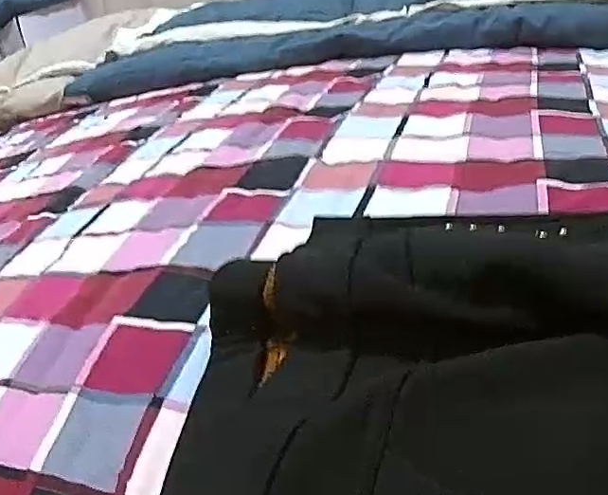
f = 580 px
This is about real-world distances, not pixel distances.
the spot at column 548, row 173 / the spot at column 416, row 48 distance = 52 cm
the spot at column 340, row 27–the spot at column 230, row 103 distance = 26 cm
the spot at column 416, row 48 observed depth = 91 cm
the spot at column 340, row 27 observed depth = 96 cm
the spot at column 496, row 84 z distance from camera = 71 cm
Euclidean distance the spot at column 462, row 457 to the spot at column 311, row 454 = 6 cm
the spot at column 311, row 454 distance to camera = 24 cm
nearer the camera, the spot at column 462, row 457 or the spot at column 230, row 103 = The spot at column 462, row 457
